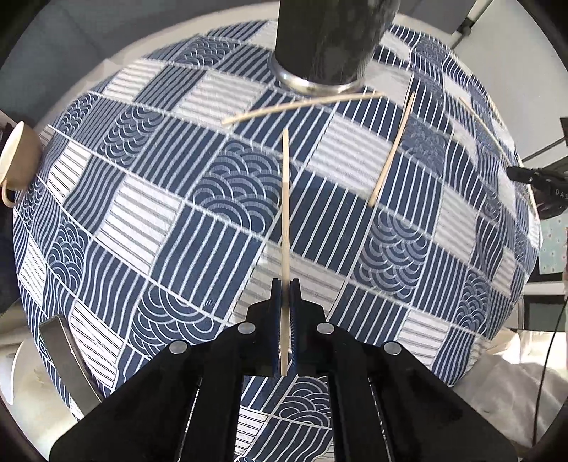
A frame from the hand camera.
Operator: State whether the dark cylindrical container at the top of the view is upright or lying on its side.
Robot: The dark cylindrical container is upright.
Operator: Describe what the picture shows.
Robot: A black gripper reaches over a table covered with a blue-and-white patterned cloth, on which thin wooden sticks lie near a dark cylindrical container.
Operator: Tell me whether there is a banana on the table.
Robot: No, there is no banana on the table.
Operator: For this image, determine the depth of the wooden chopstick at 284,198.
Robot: 17.2 centimeters.
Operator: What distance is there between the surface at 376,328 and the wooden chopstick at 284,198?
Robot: Just about 13.9 centimeters.
